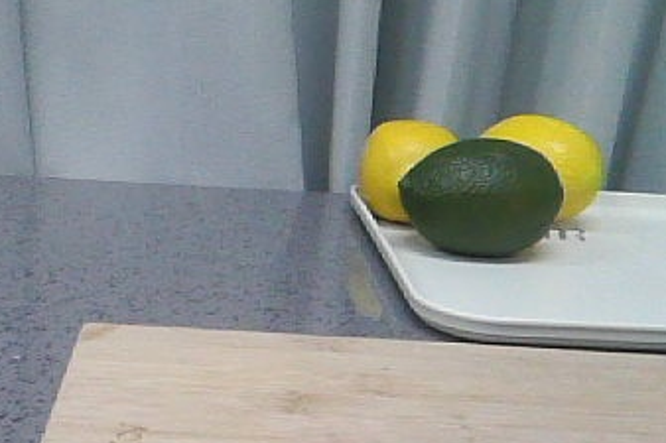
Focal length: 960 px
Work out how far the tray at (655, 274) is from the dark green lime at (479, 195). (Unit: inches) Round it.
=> 4
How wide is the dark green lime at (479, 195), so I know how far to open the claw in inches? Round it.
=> 3
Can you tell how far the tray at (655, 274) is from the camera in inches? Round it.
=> 21
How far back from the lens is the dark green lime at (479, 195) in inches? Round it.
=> 20
